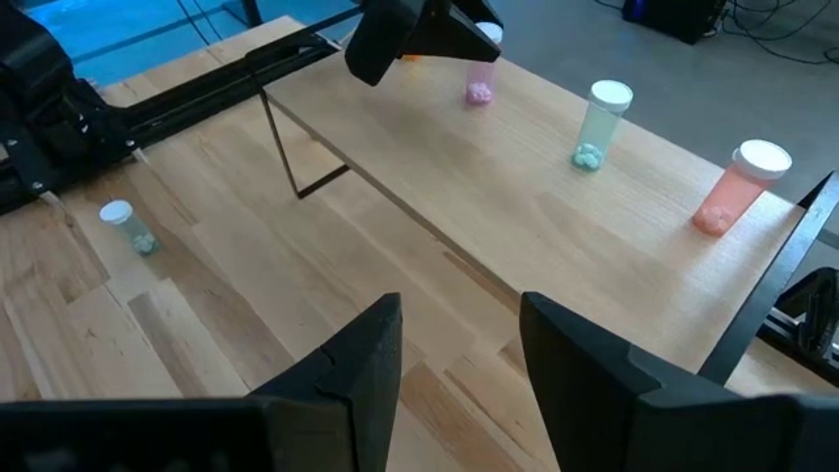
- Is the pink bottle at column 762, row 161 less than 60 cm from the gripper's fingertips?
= Yes.
